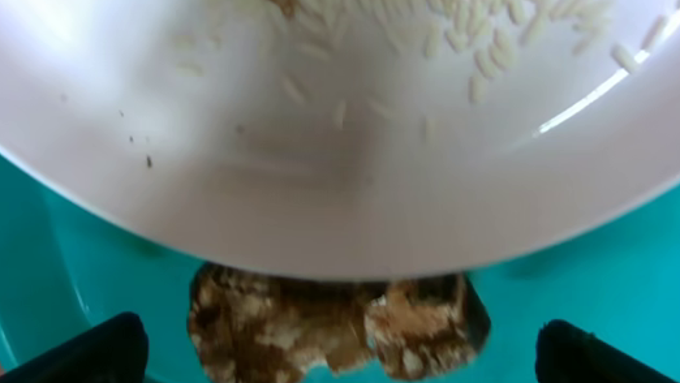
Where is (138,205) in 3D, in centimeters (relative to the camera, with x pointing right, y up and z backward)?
(-4.2, -0.3, -8.9)

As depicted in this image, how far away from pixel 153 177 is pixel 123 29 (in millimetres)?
32

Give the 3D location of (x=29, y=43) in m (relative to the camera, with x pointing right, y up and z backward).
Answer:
(-0.065, 0.031, -0.088)

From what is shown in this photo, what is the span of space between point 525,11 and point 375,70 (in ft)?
0.104

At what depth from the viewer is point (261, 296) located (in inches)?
3.59

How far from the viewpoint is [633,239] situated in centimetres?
10.3

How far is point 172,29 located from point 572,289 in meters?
0.114

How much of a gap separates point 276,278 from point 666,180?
7.6cm

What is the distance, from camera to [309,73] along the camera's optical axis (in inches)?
3.55

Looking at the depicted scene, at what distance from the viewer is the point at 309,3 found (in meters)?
0.085

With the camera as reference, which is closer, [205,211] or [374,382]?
[205,211]

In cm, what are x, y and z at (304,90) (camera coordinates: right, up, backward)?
(-0.8, 2.2, -9.2)

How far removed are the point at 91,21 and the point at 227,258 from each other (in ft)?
0.187

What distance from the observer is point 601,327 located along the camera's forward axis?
0.113 meters

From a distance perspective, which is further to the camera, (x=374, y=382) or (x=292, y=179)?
(x=374, y=382)

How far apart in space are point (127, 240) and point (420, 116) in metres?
0.081

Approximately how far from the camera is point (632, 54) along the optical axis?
0.277ft

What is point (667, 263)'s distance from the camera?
104 mm

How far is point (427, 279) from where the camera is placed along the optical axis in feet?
0.302

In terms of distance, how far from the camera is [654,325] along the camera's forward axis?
11.2cm
